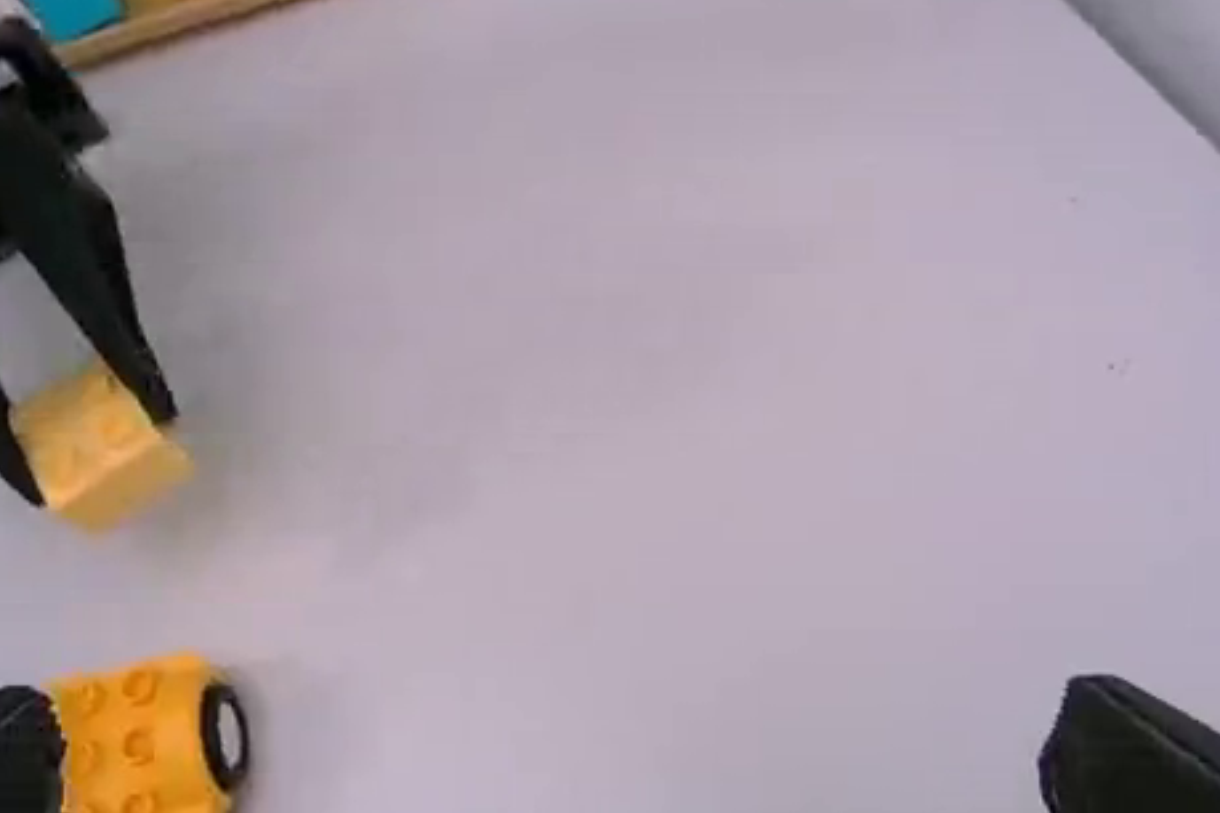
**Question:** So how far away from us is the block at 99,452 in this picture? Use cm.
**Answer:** 26.5cm

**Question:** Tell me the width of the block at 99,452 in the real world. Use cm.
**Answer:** 3.1cm

